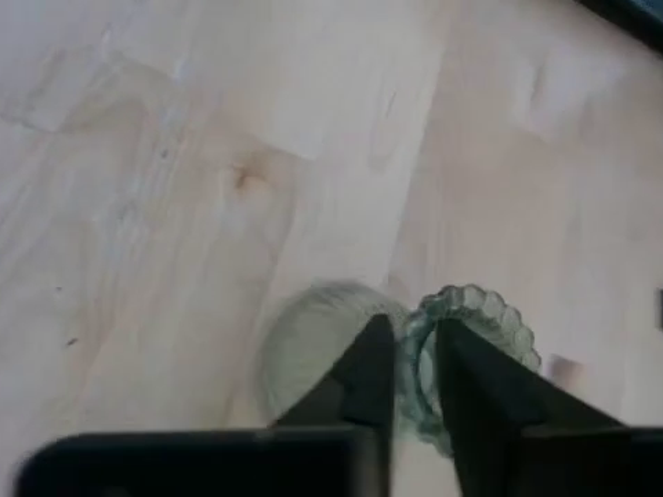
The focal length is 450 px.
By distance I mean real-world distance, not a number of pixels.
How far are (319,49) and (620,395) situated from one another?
23.4 centimetres

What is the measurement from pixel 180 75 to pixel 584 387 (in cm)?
24.0

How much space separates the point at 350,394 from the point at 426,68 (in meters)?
0.215

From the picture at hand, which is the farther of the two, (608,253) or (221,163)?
(608,253)

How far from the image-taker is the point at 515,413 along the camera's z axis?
0.059 m

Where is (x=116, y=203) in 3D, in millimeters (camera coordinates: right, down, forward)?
(-81, -17, 177)

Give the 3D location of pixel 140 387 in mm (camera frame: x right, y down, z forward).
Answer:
(-67, 49, 161)

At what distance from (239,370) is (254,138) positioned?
0.098 metres

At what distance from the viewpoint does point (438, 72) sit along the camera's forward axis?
24.2 centimetres

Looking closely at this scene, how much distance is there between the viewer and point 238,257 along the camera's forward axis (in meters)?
0.183

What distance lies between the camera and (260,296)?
0.181 metres

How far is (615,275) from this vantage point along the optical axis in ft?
0.781

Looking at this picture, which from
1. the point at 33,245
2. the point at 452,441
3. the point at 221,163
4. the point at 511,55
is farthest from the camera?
the point at 511,55

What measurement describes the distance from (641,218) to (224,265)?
0.804 ft

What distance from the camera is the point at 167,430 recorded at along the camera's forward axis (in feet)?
0.539

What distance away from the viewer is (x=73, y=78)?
0.187 metres

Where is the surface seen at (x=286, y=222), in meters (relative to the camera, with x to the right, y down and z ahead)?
(-0.019, -0.011, 0.193)

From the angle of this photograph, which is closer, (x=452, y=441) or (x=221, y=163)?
(x=452, y=441)

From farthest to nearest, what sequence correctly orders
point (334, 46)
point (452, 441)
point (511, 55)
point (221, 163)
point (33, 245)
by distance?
point (511, 55) > point (334, 46) > point (221, 163) > point (33, 245) > point (452, 441)

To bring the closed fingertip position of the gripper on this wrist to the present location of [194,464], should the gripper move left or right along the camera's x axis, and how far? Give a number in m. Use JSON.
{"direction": "left", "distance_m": 0.031}

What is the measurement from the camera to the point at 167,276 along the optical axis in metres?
0.174

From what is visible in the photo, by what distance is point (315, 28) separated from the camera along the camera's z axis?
0.226 metres

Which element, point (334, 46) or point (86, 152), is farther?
point (334, 46)

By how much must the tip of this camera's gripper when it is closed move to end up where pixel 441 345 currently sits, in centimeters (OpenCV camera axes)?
(0.4, 0.1, -1.4)

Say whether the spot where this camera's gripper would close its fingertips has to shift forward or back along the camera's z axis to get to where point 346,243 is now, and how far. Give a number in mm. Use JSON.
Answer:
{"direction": "forward", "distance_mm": 89}

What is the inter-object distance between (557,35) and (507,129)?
9.6 cm

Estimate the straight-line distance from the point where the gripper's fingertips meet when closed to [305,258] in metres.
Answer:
0.089
